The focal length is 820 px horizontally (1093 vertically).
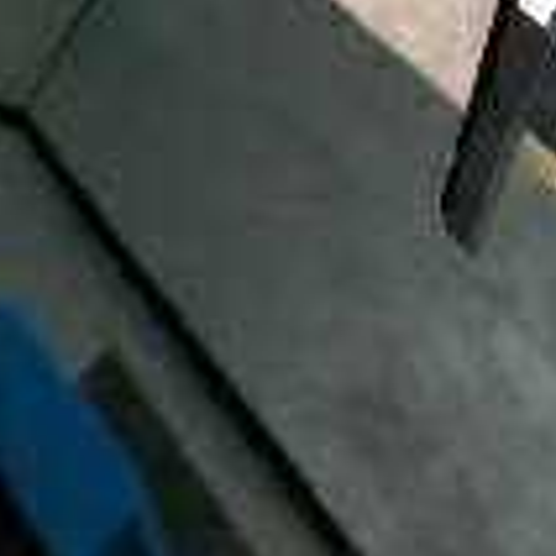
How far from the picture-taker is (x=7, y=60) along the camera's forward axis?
44.8 centimetres

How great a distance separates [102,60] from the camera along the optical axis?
1.588ft

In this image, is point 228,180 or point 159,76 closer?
point 228,180

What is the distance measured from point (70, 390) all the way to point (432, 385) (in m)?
0.273

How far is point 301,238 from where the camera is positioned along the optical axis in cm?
42.4

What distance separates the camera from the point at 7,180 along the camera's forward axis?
0.402 meters

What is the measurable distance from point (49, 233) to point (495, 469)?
219 millimetres

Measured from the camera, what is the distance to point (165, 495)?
0.774 feet

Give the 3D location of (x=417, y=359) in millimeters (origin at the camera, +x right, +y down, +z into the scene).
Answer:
(64, 27, 392)

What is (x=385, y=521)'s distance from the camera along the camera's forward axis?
1.157ft

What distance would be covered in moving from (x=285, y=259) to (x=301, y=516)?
101 millimetres

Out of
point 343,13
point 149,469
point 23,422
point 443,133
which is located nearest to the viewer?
point 23,422

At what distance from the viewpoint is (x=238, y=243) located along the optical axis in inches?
16.51

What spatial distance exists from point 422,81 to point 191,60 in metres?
0.138

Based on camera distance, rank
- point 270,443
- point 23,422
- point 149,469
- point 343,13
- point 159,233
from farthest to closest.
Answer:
point 343,13 > point 159,233 > point 270,443 > point 149,469 > point 23,422

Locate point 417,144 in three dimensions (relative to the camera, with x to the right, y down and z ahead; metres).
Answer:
(0.077, -0.057, 0.462)

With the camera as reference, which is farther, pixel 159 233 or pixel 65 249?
pixel 159 233

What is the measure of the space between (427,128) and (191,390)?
18.5 centimetres

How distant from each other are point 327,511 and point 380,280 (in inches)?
3.85

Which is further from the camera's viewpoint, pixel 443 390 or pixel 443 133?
pixel 443 133

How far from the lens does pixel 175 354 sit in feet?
1.287

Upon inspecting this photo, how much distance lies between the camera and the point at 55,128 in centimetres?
45.4

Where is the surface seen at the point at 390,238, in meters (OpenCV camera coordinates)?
(0.057, -0.016, 0.427)
